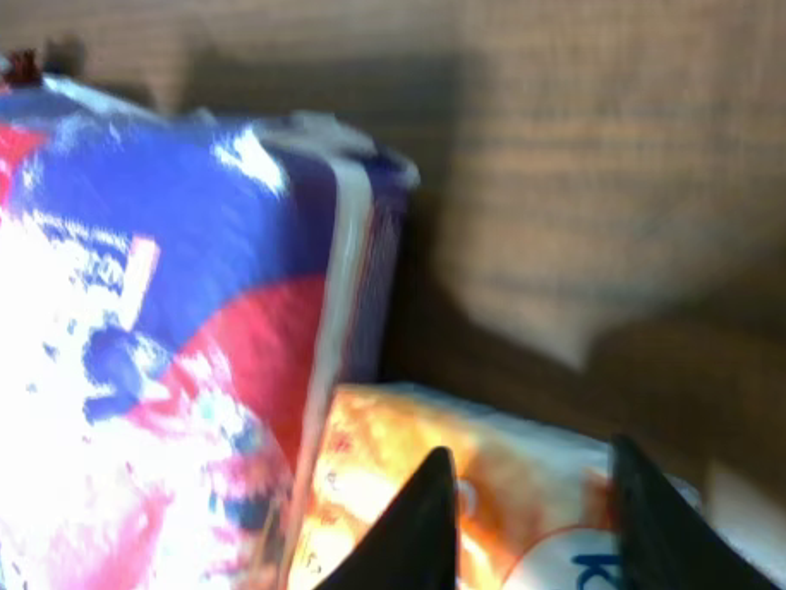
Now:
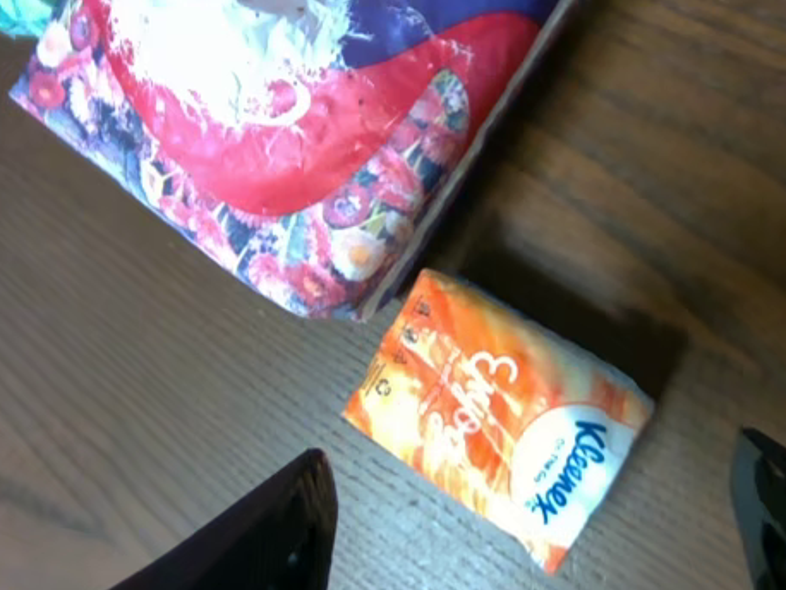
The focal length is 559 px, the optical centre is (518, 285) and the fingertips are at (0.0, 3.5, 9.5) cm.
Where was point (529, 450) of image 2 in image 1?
out of view
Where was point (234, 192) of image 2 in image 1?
out of view
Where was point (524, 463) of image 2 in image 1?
out of view
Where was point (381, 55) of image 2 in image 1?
[129, 401]
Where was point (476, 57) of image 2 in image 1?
[233, 358]
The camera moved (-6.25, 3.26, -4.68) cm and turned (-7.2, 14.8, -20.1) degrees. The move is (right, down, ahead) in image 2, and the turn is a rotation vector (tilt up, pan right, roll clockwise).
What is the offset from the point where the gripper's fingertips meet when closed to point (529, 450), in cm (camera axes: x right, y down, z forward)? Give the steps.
In image 1: out of view, so can't triangulate
Depth ≈ 12.5 cm
Right of the camera = (x - centre x) × depth / focal length = (529 - 518) × 12.5 / 559 = 0.2 cm
Down from the camera = (y - centre y) × depth / focal length = (450 - 285) × 12.5 / 559 = 3.7 cm
From the fingertips = (right, down, depth) - fingertips = (0.2, 3.7, 12.5) - (0.0, 3.5, 9.5) = (0.2, 0.2, 3.0) cm
Is that point where the fingertips would close? no
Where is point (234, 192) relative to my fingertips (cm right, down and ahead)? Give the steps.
In image 1: out of view, so can't triangulate
Depth ≈ 13.5 cm
Right of the camera = (x - centre x) × depth / focal length = (234 - 518) × 13.5 / 559 = -6.9 cm
Down from the camera = (y - centre y) × depth / focal length = (192 - 285) × 13.5 / 559 = -2.2 cm
From the fingertips = (right, down, depth) - fingertips = (-6.9, -2.2, 13.5) - (0.0, 3.5, 9.5) = (-6.9, -5.7, 4.0) cm
Is that point where the fingertips would close? no
